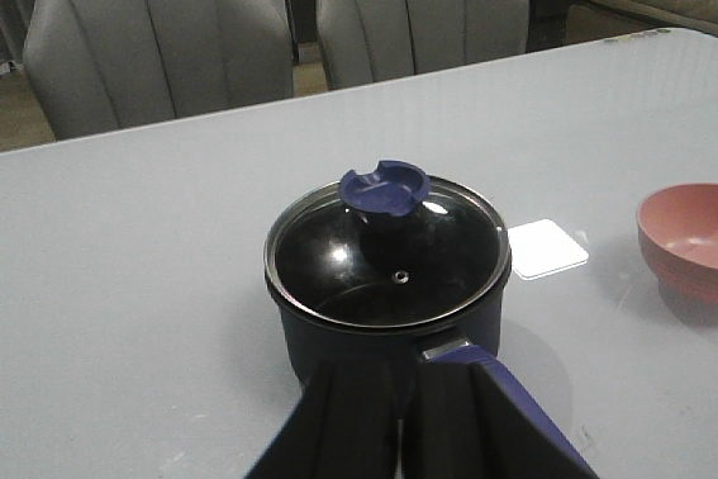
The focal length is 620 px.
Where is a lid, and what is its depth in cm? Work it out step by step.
Pixel: (393, 246)
Opposite edges: (264, 252), (507, 236)
Size in the image = sqrt((507 - 264)**2 + (252 - 236)**2) = 244 px
True size ~ 17.0 cm
Depth = focal length * true size / size in the image = 620 * 17.0 / 244 = 43.2 cm
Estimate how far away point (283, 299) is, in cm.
39.5
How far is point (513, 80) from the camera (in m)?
0.95
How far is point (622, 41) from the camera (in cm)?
109.2
